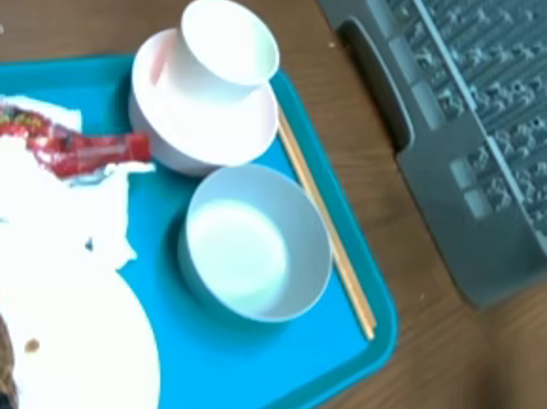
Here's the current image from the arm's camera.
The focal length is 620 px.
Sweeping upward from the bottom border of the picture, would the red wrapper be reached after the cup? no
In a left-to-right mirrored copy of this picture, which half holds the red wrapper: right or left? right
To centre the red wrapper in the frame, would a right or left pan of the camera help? left
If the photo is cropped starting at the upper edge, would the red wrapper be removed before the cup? no
